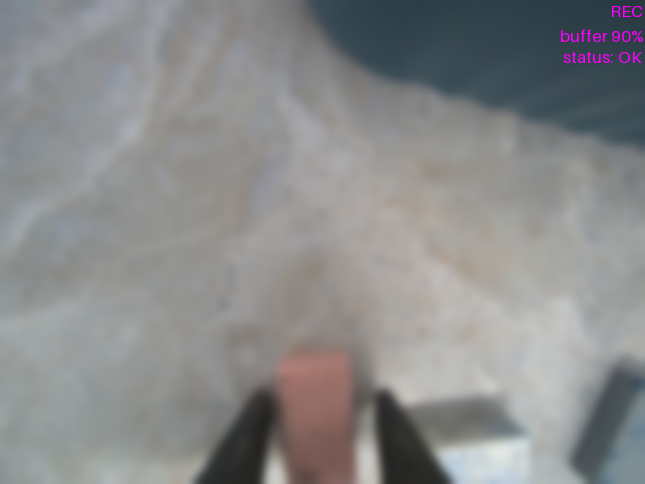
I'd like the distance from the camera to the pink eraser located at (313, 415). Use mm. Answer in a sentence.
The pink eraser located at (313, 415) appears at a camera distance of 88 millimetres.
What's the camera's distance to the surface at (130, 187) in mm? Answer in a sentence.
The distance between the lens and the surface at (130, 187) is 88 millimetres.
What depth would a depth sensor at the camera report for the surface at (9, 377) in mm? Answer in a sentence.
The camera sees the surface at (9, 377) at a depth of 89 millimetres.
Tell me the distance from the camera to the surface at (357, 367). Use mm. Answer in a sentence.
The estimated depth of the surface at (357, 367) from the camera is 99 millimetres.
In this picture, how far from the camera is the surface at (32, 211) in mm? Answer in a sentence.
The scene depth at the surface at (32, 211) is 86 millimetres.
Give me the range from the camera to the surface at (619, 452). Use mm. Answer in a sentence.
The distance between the lens and the surface at (619, 452) is 101 millimetres.
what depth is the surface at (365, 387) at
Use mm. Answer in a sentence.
From the lens, the surface at (365, 387) is about 100 millimetres away.
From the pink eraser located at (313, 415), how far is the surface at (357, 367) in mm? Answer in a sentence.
Between the pink eraser located at (313, 415) and the surface at (357, 367), the distance is 22 millimetres.
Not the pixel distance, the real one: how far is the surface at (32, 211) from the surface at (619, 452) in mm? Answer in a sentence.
Going straight from the surface at (32, 211) to the surface at (619, 452) covers 222 millimetres.
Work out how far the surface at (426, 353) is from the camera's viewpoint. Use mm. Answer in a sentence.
The distance between the lens and the surface at (426, 353) is 101 millimetres.
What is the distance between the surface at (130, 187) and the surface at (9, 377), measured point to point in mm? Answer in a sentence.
A straight line from the surface at (130, 187) to the surface at (9, 377) would be 71 millimetres long.
